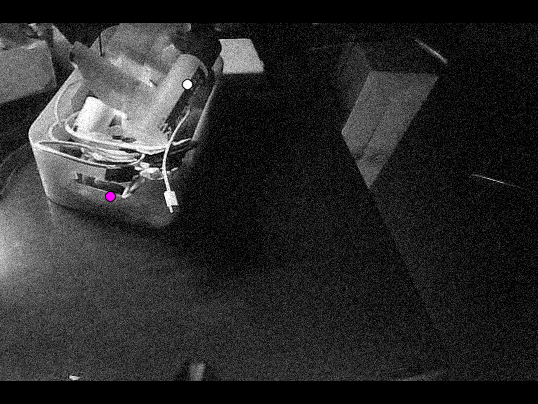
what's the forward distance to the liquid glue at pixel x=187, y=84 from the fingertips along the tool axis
0.431 metres
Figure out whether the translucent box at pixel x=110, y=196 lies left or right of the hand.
left
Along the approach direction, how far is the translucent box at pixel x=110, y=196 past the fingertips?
0.328 metres
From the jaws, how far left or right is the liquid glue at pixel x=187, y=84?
0.053 metres left
